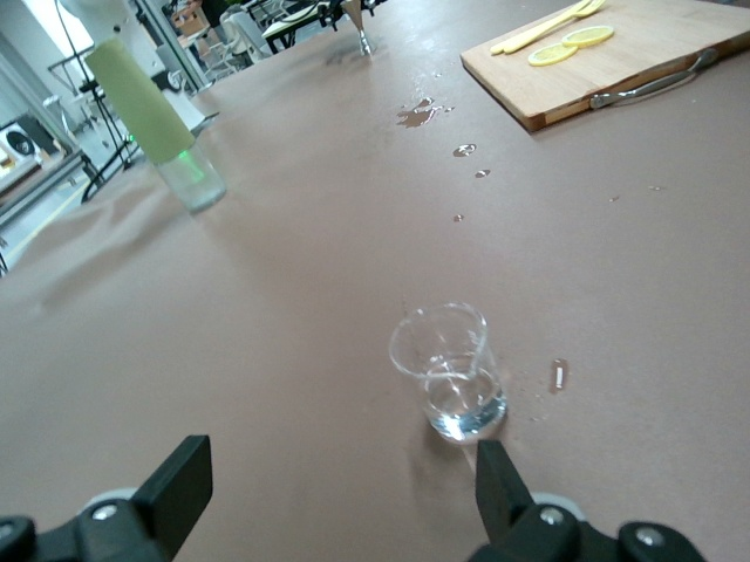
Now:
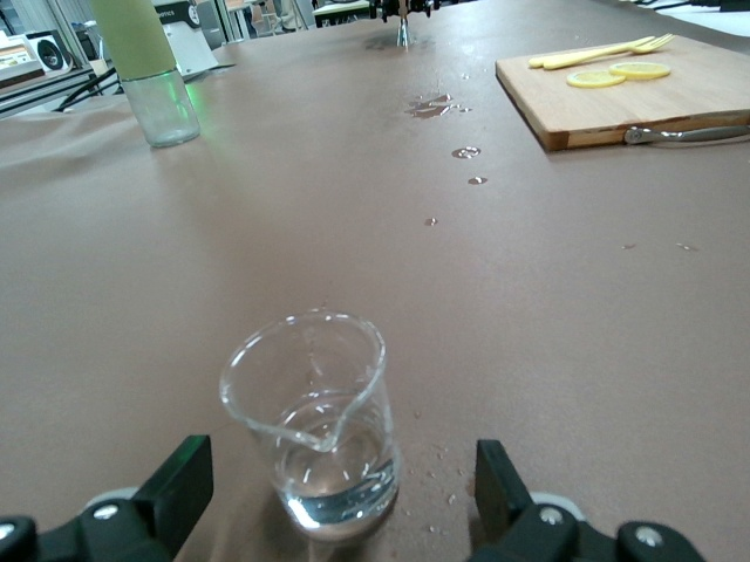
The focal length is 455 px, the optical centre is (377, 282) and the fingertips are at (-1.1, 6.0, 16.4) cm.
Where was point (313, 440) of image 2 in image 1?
[459, 375]
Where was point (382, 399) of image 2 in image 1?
[487, 349]
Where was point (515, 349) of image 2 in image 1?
[553, 296]
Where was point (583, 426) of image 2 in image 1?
[612, 333]
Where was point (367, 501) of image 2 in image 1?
[490, 414]
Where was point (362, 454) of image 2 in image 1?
[475, 390]
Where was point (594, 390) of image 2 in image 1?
[614, 308]
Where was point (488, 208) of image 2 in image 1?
[499, 195]
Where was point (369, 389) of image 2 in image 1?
[482, 344]
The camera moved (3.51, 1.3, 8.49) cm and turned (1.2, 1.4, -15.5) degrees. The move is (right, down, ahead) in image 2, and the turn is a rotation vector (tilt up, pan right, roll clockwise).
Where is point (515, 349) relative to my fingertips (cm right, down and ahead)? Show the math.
Same point in image 1: (553, 296)
Lens distortion: small, but the parallax is too slight for a reliable depth
Depth ~ 20.2 cm
Right of the camera = (x - centre x) * depth / focal length = (515 - 377) * 20.2 / 455 = 6.1 cm
Down from the camera = (y - centre y) * depth / focal length = (349 - 282) * 20.2 / 455 = 3.0 cm
Offset = (right, down, depth) - fingertips = (6.1, 3.0, 20.2) - (-1.1, 6.0, 16.4) = (7.2, -3.0, 3.8) cm
Between the fingers? no
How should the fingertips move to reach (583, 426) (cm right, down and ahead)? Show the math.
Same point in image 1: (612, 333)
Lens distortion: small
Corrected for the turn = (612, 333) rotated by (-1.2, -1.4, 15.5) degrees = (576, 401)
Disparity in y = 401 - 426 = -25 px
Pixels from centre = 401 - 282 = 119 px
Depth = (focal length * move down - pixels from centre * move ahead) / disparity = (455 * 1.3 - 119 * 8.49) / (-25) = (591.5 - 1010.31) / (-25) = -418.81 / (-25) = 16.8 cm
Right of the camera = (x - centre x) * depth / focal length = (583 - 377) * 16.8 / 455 = 7.6 cm
Down from the camera = (y - centre y) * depth / focal length = (426 - 282) * 16.8 / 455 = 5.3 cm
Offset = (right, down, depth) - fingertips = (7.6, 5.3, 16.8) - (-1.1, 6.0, 16.4) = (8.7, -0.7, 0.4) cm
Between the fingers? no
